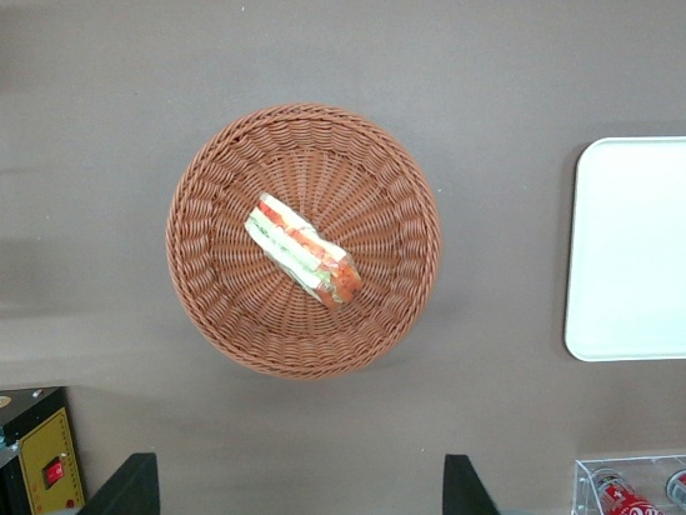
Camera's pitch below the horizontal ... 84 deg
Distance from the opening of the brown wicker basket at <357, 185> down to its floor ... 5 centimetres
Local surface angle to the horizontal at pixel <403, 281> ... 53 deg
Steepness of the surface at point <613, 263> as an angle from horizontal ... 0 deg
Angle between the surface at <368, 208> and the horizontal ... 3 deg
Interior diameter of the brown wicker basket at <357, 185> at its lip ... 27 centimetres
